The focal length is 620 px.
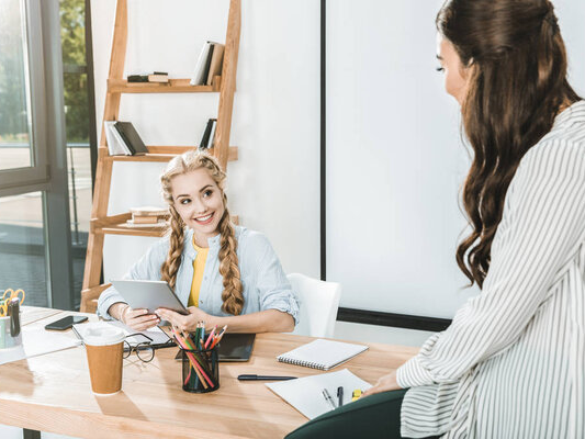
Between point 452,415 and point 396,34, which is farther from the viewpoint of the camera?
point 396,34

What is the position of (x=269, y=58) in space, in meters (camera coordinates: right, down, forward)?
(-0.11, -0.80, 3.07)

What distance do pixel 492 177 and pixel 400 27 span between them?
1.90 meters

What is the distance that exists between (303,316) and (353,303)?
2.97 feet

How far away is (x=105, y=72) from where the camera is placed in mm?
3509

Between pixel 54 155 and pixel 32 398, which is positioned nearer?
pixel 32 398

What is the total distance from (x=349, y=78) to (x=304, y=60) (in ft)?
0.84

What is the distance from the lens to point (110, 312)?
1966mm

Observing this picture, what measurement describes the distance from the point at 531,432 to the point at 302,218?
2202mm

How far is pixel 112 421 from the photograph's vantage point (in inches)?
48.7

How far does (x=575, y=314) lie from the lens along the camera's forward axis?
0.91 metres

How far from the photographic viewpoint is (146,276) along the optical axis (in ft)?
7.31

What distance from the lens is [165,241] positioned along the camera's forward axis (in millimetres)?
2251

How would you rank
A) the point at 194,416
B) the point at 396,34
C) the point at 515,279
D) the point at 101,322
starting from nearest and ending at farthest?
the point at 515,279 → the point at 194,416 → the point at 101,322 → the point at 396,34

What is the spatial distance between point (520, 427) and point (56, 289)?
10.3ft

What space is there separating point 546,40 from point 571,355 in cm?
49

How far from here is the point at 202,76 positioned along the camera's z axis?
9.87ft

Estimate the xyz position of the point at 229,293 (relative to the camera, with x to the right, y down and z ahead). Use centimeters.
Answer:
(-21, 25, 207)

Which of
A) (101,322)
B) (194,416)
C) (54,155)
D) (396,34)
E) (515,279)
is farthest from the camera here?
(54,155)

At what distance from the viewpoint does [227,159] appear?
9.97ft

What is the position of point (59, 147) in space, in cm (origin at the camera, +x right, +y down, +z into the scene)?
(-130, -40, 346)

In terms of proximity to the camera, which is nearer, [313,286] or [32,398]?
[32,398]

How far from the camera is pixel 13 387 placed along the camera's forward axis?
1399 mm
